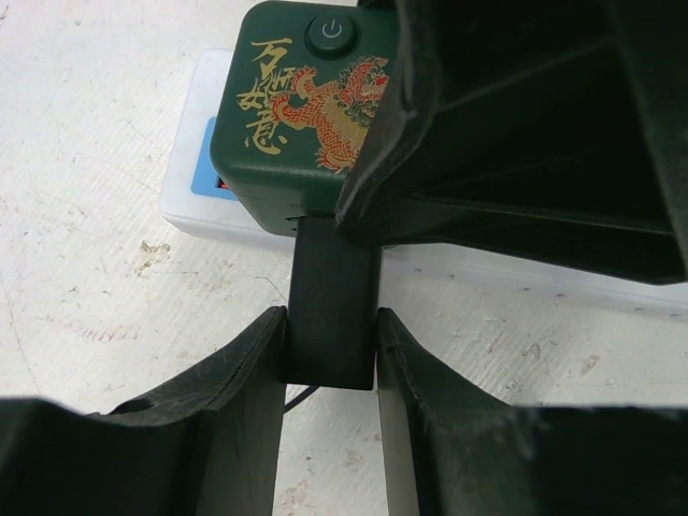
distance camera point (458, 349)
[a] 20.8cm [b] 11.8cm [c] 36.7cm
a
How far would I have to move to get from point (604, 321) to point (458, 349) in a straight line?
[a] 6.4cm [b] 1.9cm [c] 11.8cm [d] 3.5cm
a
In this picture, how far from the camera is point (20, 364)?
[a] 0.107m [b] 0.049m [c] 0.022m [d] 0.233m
d
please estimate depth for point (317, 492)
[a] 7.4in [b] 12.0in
a
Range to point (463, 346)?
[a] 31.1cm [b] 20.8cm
b
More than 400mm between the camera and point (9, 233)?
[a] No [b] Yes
a
